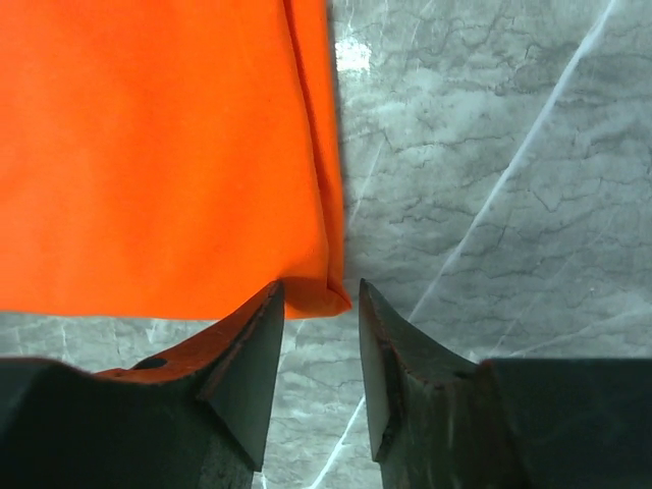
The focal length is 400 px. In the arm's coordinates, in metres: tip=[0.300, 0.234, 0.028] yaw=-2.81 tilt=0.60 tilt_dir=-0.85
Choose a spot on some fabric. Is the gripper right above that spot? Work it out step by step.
Fabric: pixel (170, 165)
Spot straight below the gripper: (324, 285)
Gap right in the picture ≈ -0.057 m
Gap up in the picture ≈ 0.045 m
Picture right, in the arm's axes = (cos(yaw), sin(yaw)) = (cos(-2.81), sin(-2.81)) = (-0.946, -0.326)
Picture up, in the arm's axes = (-sin(yaw), cos(yaw)) = (0.326, -0.946)
Move = gap right × picture right + gap up × picture up = -0.057 × (-0.946, -0.326) + 0.045 × (0.326, -0.946) = (0.069, -0.024) m
New position = tip + move = (0.300, 0.234) + (0.069, -0.024) = (0.369, 0.210) m
Length of the move = √(0.069² + (-0.024)²) = 0.073 m
Lined up (within 0.02 m)? 0.073 ≥ 0.02, so no
